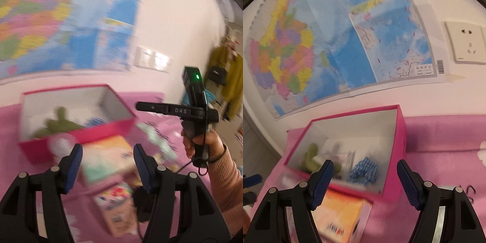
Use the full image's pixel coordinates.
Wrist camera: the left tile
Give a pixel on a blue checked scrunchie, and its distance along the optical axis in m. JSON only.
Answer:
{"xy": [93, 120], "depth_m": 0.361}

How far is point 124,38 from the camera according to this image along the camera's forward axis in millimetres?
331

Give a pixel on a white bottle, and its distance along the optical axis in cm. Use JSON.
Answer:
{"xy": [62, 144], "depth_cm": 15.5}

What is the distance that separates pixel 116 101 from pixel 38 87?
10.05 inches

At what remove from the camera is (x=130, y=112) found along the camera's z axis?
31.2cm

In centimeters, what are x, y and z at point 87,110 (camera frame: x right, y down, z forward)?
(-12.1, -4.0, 39.3)

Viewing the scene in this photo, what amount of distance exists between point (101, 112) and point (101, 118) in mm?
33

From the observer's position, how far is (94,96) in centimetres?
38.5

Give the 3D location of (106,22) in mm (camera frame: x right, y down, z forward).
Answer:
(-35, -312, 262)

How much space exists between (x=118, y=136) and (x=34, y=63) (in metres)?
0.32

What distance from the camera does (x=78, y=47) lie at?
276 mm

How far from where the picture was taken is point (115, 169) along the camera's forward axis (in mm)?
211

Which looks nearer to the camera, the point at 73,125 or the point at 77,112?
the point at 73,125

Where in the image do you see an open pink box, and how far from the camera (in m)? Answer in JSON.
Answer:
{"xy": [78, 136], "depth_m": 0.216}

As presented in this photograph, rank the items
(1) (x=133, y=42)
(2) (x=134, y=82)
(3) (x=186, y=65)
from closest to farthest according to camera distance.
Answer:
(1) (x=133, y=42) < (2) (x=134, y=82) < (3) (x=186, y=65)

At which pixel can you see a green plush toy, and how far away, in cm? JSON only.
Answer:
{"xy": [58, 123], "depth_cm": 21.5}

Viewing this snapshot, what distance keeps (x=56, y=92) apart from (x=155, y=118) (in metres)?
0.40

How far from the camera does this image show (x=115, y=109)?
1.220 feet

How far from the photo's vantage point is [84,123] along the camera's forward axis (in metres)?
0.35

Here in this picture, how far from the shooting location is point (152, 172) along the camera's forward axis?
7.6 centimetres

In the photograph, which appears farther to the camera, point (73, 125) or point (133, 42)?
point (133, 42)
